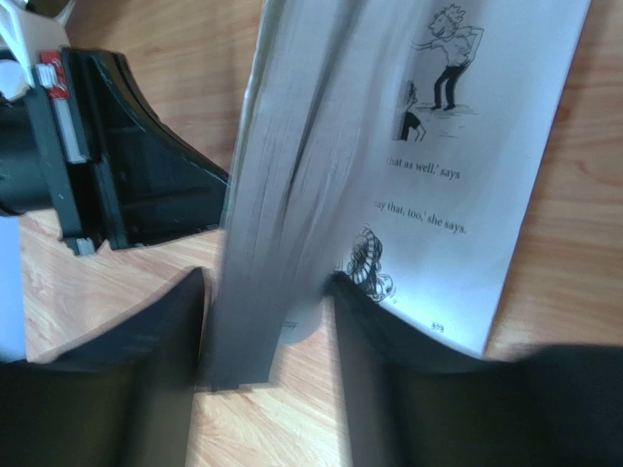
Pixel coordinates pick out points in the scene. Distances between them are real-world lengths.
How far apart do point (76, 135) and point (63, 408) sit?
16.8cm

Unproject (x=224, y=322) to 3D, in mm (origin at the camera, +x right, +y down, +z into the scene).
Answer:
(-26, 26, 122)

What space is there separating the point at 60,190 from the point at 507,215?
19.3 centimetres

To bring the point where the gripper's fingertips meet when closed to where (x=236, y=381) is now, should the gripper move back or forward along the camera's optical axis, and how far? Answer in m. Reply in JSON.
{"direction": "back", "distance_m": 0.019}

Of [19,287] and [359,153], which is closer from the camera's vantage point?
[359,153]

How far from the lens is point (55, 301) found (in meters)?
0.548

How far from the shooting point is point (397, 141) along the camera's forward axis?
18.9 cm

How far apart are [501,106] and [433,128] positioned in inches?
1.04

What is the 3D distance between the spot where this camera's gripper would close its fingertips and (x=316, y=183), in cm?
4.0

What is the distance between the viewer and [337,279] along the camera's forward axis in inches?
5.28

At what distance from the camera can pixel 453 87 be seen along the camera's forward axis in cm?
17.1

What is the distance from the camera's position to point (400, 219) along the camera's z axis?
0.630 ft

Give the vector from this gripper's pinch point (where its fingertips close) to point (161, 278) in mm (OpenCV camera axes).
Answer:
(-111, 21, 192)

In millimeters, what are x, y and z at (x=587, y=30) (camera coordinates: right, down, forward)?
(88, -65, 142)

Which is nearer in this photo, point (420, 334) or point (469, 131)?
point (420, 334)

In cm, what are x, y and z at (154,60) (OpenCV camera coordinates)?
(-12.6, -13.8, 32.1)

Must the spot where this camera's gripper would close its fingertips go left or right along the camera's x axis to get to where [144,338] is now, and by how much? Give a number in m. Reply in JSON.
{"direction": "left", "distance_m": 0.019}

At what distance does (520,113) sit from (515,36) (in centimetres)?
2.7

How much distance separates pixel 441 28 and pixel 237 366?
5.94 inches

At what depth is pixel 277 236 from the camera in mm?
127

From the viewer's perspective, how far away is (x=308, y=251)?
13.4 centimetres

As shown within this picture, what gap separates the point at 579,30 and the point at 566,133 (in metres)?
0.033

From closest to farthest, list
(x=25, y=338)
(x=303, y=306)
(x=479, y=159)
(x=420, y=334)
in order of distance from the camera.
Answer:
(x=420, y=334) → (x=303, y=306) → (x=479, y=159) → (x=25, y=338)

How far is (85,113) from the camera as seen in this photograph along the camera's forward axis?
182 mm

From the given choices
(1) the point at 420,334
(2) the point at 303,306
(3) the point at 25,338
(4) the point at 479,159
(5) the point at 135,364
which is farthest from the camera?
(3) the point at 25,338

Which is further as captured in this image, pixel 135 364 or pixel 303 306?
pixel 303 306

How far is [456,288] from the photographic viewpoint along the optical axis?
6.99 inches
